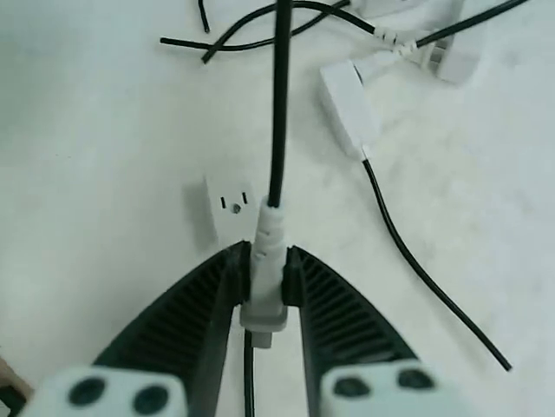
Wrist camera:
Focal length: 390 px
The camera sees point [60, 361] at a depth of 0.212 m.
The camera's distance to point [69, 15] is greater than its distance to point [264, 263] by 0.159 m.
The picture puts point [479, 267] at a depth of 0.218 m.
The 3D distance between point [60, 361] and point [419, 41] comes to 0.280 m.
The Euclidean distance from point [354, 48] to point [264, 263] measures 0.195 m.
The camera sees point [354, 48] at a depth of 0.264 m.
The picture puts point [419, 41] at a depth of 0.246 m.
